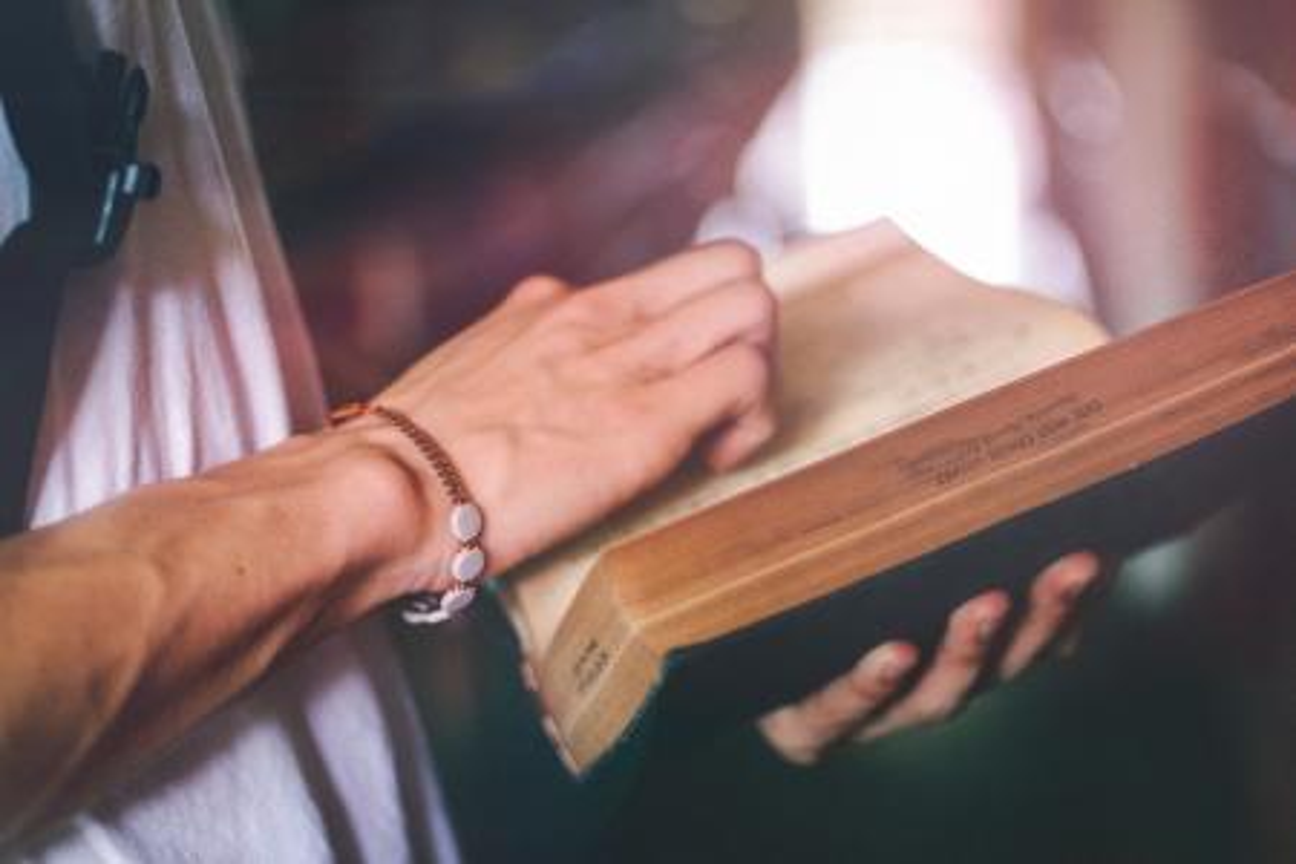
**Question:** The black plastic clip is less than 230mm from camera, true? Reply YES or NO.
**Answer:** NO

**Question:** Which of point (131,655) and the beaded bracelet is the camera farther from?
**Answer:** beaded bracelet

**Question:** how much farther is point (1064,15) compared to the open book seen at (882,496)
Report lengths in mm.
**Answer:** 207

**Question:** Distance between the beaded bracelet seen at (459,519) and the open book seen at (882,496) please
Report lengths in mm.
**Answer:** 136

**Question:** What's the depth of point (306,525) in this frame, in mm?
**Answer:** 532

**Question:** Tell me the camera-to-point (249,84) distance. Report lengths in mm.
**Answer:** 604

